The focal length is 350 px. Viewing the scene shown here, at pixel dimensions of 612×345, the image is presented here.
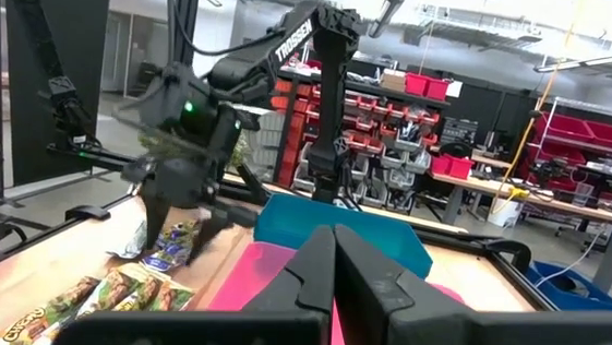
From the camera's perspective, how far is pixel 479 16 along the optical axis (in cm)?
440.5

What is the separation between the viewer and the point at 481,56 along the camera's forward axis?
4554 mm

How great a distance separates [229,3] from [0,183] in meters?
3.566

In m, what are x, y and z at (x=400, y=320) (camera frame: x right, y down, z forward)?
(0.015, 0.023, 0.055)

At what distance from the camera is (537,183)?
288.3 centimetres

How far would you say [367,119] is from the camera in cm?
230.7

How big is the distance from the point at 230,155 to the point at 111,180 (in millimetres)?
2995

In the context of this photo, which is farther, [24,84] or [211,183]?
[24,84]

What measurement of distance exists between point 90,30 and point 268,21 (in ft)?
8.492

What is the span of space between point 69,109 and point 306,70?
7.126 ft

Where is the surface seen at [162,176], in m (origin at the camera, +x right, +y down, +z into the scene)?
(-0.163, 0.004, 0.394)

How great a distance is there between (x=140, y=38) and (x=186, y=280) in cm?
499.5

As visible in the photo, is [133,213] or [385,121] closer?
[133,213]

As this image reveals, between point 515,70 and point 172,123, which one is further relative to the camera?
point 515,70

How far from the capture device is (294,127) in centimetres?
276.2

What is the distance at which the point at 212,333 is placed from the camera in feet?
0.114

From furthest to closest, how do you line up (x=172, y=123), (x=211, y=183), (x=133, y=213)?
1. (x=133, y=213)
2. (x=211, y=183)
3. (x=172, y=123)

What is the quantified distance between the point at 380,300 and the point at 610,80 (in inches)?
226.05

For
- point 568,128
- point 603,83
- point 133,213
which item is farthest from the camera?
point 603,83

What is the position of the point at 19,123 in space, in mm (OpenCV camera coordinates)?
(-1869, -316, 2225)

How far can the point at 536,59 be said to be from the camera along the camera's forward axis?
176.59 inches

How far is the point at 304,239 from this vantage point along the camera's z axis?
0.476 meters

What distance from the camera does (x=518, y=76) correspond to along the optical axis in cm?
451.9
